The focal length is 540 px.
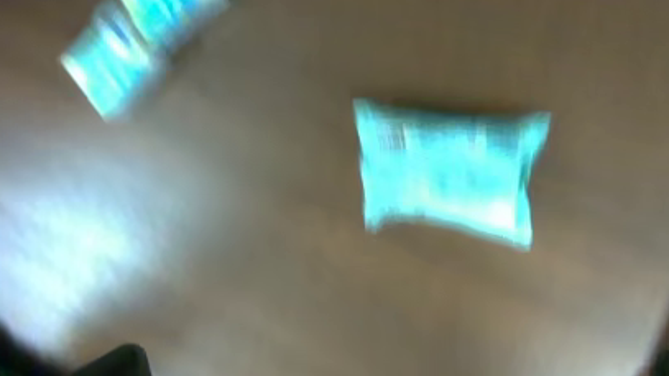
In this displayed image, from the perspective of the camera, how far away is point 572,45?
0.34 meters

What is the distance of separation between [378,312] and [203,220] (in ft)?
0.55

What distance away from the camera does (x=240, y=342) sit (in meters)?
0.46

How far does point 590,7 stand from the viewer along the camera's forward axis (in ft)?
1.10

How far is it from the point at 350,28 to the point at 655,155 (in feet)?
0.76

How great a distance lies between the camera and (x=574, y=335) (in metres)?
0.36

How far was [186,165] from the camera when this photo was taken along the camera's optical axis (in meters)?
0.46

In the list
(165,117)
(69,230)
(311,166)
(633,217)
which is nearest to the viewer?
(633,217)

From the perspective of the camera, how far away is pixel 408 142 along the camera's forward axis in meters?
0.36

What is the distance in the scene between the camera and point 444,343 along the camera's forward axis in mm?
395

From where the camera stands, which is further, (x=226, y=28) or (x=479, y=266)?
(x=226, y=28)

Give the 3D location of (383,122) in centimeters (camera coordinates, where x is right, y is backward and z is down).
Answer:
(3.5, -37.4, -4.6)

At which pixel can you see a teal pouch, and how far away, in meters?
(451, 169), 0.358 meters

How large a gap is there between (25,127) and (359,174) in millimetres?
328

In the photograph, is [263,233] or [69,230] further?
[69,230]

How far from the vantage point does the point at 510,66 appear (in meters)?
0.36

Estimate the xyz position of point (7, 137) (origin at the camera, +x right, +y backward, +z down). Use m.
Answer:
(-0.304, -0.536, -0.048)

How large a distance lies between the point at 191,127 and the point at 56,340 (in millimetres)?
255
